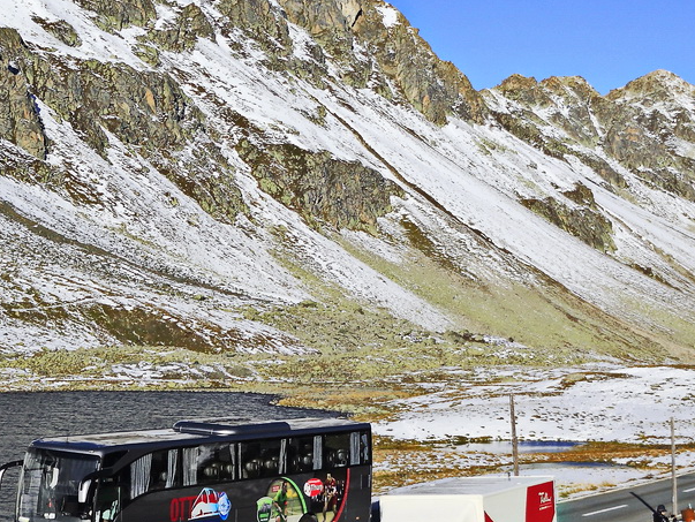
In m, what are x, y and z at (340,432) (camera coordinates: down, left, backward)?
(6.31, 0.24, -39.68)

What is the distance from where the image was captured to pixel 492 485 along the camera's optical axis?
26.1 meters

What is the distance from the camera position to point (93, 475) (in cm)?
3089

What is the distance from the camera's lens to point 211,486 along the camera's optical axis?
34.6 m

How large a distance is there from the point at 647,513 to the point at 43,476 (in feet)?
84.5

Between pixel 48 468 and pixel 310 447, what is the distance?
9944 mm

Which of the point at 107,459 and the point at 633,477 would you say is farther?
the point at 633,477

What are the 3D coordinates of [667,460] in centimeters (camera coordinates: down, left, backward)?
(1292, -2071, -6892)

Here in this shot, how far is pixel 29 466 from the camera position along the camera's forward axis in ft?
105

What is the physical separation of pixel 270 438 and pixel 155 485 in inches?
209

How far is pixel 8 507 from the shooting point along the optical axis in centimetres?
5292

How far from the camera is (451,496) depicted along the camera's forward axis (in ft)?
80.0

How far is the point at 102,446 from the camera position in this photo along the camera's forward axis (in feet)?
104

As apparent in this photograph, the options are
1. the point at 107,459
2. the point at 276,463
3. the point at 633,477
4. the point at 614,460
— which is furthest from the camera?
the point at 614,460

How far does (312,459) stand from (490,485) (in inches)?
526

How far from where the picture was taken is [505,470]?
5678 cm

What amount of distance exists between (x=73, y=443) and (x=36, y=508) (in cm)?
222

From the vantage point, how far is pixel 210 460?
34.4m

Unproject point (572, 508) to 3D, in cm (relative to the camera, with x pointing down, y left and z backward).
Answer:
(1118, -1012, -4819)

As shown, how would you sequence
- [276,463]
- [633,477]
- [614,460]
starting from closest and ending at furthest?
[276,463] → [633,477] → [614,460]

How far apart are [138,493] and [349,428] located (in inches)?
401

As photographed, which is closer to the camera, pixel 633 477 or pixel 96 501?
pixel 96 501
